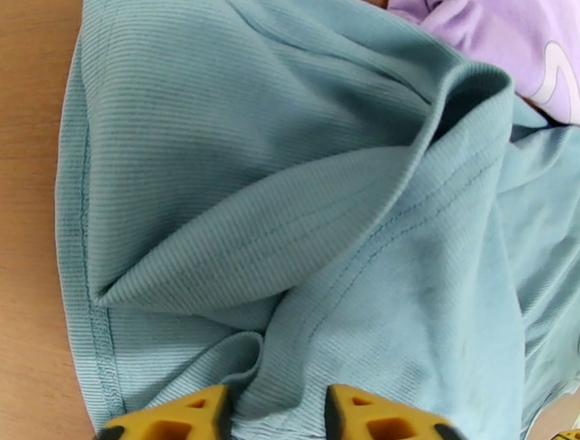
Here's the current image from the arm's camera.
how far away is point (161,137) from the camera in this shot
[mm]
85 millimeters

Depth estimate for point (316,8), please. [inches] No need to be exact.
4 inches

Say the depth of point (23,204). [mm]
81 millimeters

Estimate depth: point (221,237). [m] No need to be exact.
0.09 meters

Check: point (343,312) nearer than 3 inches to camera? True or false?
false

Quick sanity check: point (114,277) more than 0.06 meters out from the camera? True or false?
true

